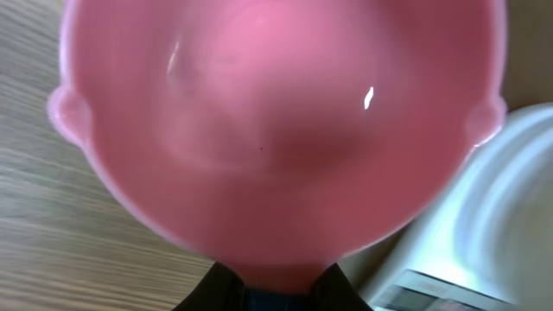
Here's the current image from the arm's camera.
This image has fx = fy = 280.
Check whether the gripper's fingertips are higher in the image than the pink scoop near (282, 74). no
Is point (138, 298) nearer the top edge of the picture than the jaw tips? no
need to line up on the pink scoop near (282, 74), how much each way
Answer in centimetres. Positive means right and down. [+0.4, -4.9]
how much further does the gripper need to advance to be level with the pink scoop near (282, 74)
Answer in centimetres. 6.1
